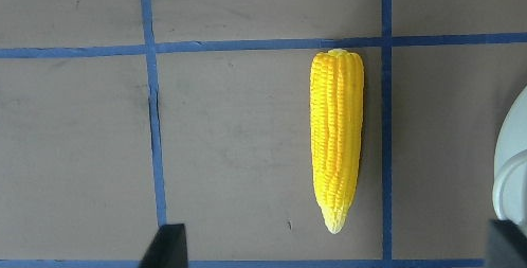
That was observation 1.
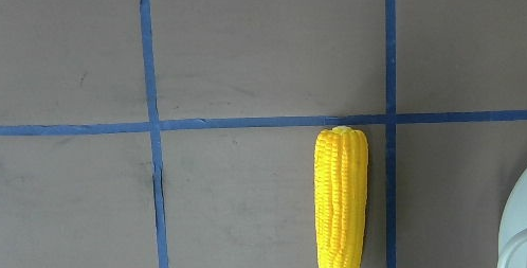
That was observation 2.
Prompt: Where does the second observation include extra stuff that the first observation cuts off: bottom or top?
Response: top

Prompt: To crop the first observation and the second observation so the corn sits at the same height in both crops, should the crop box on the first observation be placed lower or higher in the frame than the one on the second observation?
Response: higher

